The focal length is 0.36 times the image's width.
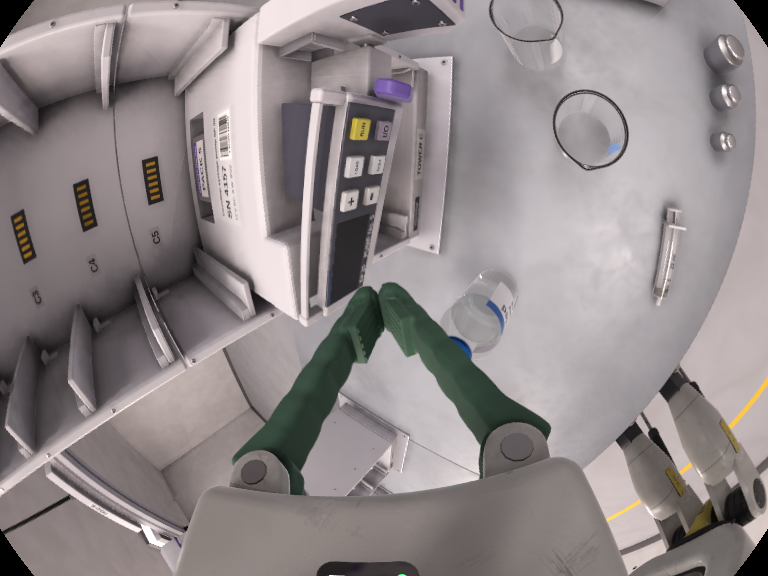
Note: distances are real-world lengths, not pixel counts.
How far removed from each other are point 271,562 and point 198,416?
697.0 centimetres

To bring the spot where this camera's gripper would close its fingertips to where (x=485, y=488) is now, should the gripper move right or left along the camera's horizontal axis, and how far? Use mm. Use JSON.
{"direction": "right", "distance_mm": 23}

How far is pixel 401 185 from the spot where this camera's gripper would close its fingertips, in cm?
23.2

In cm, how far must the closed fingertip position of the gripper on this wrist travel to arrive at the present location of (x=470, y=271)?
24.9

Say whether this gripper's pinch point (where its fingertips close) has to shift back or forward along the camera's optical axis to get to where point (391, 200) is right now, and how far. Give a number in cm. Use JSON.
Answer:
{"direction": "forward", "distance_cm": 19.5}

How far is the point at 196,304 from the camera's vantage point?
0.215m

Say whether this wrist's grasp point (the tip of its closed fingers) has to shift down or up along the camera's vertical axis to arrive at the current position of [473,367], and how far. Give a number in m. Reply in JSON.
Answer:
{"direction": "down", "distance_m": 0.018}

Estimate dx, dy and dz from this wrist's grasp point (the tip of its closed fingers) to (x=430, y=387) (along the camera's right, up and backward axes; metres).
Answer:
(0.099, -0.197, -0.365)

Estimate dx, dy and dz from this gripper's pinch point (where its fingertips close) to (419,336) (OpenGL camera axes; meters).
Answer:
(0.018, -0.011, 0.052)

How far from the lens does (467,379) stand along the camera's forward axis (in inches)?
3.54

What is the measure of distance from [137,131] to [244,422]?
287.78 inches

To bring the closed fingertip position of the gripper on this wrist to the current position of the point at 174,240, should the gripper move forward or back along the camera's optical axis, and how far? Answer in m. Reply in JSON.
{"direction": "forward", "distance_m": 0.056}

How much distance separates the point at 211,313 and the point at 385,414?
23.99 inches

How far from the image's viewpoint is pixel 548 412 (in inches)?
15.26

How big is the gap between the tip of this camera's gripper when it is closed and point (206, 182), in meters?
0.191

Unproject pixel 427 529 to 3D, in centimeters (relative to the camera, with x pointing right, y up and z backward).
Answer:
(0.8, -4.6, -3.7)

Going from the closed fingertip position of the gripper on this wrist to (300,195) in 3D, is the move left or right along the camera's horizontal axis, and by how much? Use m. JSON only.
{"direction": "left", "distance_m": 0.048}

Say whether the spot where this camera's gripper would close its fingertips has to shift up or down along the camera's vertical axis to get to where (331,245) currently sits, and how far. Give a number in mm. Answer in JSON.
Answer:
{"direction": "up", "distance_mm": 35}

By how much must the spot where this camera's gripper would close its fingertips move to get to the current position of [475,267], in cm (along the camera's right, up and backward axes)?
(13.4, 4.1, -20.3)

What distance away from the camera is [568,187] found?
25.7cm
